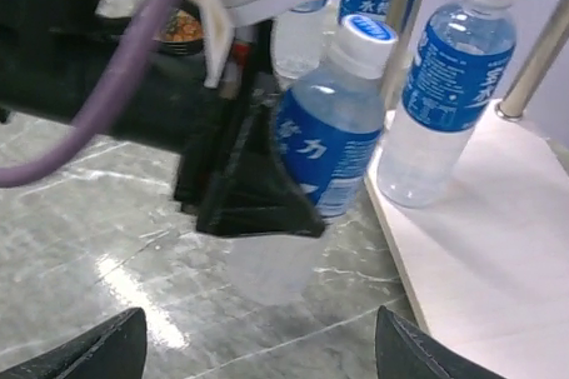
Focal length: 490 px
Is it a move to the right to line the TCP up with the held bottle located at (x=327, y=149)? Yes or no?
yes
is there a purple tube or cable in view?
yes, on the left side
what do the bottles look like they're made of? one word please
plastic
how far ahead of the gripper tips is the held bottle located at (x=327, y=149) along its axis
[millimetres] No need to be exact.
142 millimeters
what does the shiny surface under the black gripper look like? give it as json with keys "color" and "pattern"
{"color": "grey", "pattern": "marbled with pale veins"}
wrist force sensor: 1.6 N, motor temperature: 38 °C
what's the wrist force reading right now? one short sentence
the wrist force sensor reads 1.6 N.
